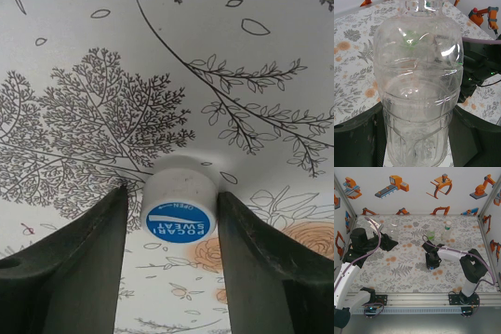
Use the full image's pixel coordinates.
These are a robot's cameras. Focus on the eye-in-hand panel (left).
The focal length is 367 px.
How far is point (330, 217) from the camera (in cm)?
15.2
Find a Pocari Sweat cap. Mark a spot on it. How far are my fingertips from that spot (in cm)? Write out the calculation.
Where the fingertips would meet: pixel (171, 197), depth ≈ 14.9 cm
Pocari Sweat cap: pixel (178, 207), depth ≈ 13.3 cm
Ahead = object depth - fingertip depth = 13.3 - 14.9 = -1.6 cm
Right of the fingertips ≈ 0.3 cm
Down from the fingertips ≈ 0.2 cm
Distance = √(ahead² + right² + down²) = √((-1.6)² + 0.3² + 0.2²) = 1.6 cm
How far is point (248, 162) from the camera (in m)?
0.136
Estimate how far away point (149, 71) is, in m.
0.114
